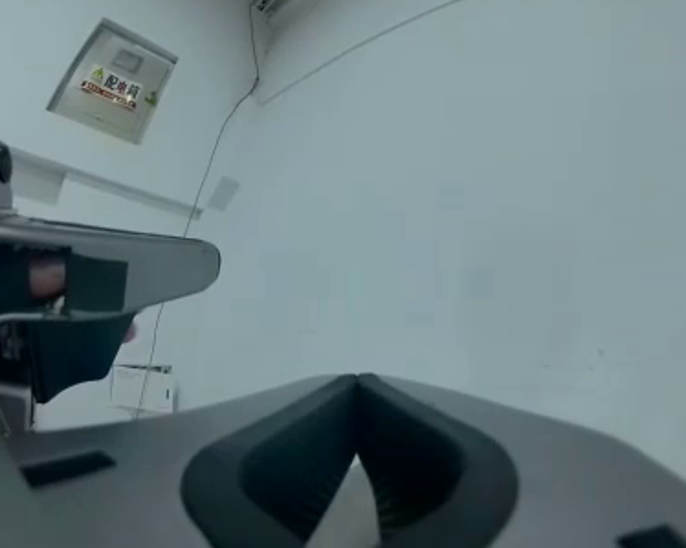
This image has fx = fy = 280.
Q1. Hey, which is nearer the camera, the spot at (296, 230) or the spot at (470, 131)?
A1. the spot at (470, 131)

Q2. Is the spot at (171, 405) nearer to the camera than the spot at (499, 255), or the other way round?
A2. the spot at (499, 255)

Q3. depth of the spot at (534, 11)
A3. about 49.8 cm

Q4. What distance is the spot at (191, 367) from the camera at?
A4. about 130.1 cm

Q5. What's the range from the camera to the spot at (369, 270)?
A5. about 77.2 cm

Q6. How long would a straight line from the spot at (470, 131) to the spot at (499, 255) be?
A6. about 34.2 cm

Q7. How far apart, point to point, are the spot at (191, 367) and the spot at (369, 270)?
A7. about 110.6 cm

